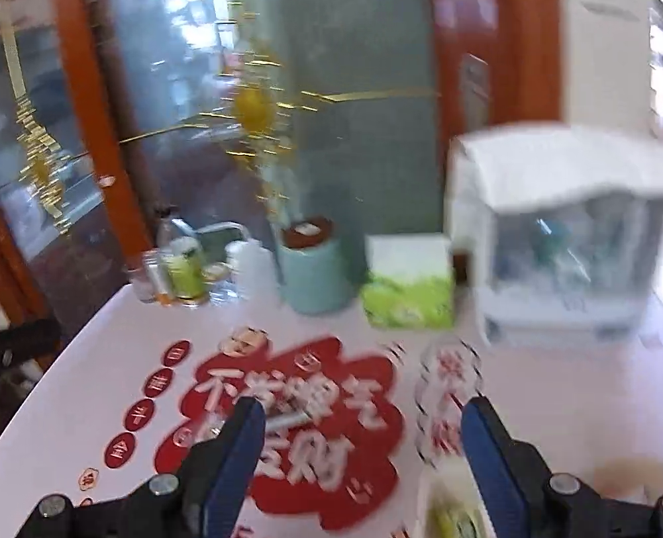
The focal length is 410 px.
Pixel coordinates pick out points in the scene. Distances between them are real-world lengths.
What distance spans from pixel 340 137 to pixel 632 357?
569mm

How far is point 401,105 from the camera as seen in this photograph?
0.583 m

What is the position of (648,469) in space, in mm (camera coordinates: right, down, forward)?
(294, 184, 257)

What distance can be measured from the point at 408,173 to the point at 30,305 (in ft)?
4.304

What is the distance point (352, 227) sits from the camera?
719 millimetres

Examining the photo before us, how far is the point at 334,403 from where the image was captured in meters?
0.509

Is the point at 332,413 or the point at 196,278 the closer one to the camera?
the point at 332,413

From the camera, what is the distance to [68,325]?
118.7 cm

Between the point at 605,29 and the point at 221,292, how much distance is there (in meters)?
0.788

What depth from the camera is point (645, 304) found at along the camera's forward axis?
421 millimetres

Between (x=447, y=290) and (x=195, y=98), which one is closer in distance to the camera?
(x=447, y=290)

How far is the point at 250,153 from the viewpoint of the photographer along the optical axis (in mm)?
670

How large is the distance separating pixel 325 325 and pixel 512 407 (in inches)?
12.50

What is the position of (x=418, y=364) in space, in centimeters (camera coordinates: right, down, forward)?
(12.1, 13.2, 54.1)

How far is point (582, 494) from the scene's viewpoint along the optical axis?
6.2 cm

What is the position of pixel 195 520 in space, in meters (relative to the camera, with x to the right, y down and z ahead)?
(-0.027, 0.048, 0.064)

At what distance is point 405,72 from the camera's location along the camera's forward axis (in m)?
0.553

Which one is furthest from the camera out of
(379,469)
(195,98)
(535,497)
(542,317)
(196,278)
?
(196,278)

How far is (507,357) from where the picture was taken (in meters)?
0.520

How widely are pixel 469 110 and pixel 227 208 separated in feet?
1.507

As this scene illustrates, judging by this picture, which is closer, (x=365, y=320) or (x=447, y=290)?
(x=447, y=290)

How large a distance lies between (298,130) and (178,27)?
0.292m

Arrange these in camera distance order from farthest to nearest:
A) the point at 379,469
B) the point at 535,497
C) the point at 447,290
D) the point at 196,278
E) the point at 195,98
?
1. the point at 196,278
2. the point at 195,98
3. the point at 447,290
4. the point at 379,469
5. the point at 535,497
